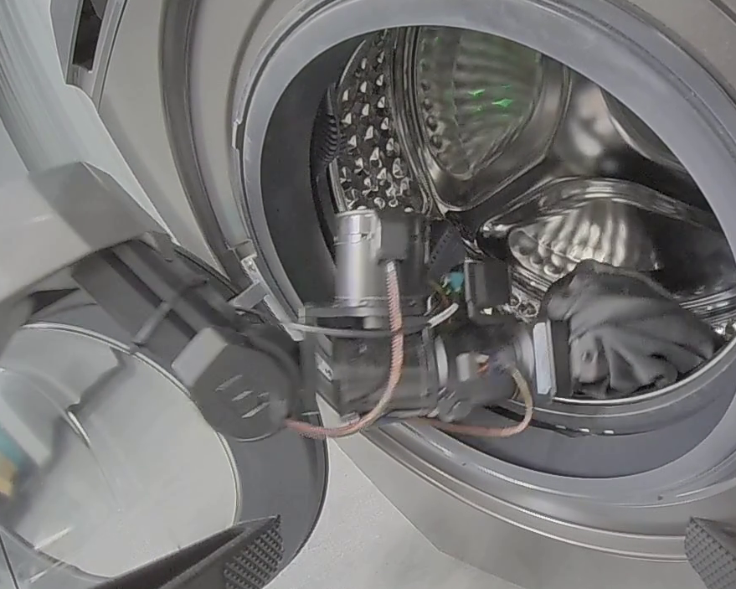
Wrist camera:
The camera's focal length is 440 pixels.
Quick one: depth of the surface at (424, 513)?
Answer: Roughly 0.487 meters.
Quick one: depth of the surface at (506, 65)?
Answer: Roughly 0.400 meters.
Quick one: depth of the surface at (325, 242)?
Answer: Roughly 0.345 meters.
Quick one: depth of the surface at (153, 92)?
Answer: Roughly 0.274 meters.
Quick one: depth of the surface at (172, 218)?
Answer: Roughly 0.389 meters.
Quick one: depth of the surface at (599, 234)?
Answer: Roughly 0.442 meters.
